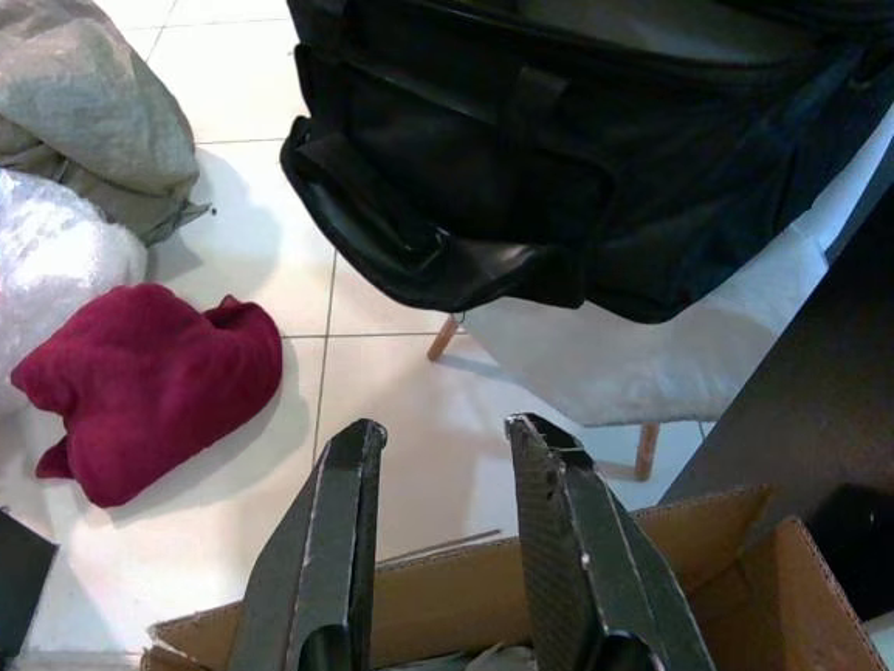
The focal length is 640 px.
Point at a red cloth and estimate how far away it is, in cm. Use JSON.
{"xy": [152, 380], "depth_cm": 82.7}
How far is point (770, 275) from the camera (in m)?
0.517
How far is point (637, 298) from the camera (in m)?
0.507
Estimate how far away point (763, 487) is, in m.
0.423
